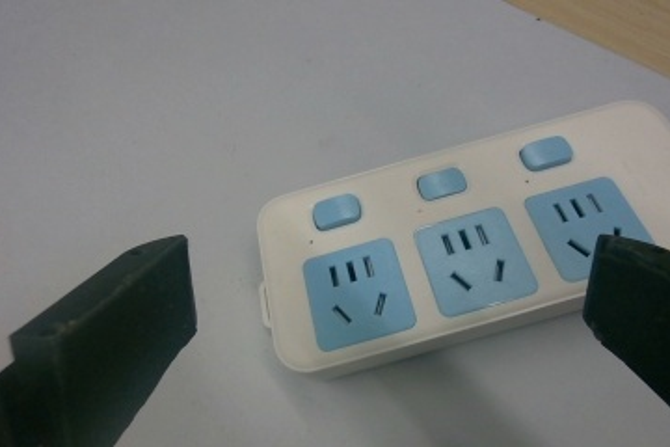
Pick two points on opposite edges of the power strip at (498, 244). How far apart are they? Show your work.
Physical size ~ 7.2 cm
Endpoints: (470, 144), (521, 325)
Size in the image = sqrt((521 - 470)**2 + (325 - 144)**2) = 188 px
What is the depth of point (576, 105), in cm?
20.2
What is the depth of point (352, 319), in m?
0.137
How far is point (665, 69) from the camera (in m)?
0.229
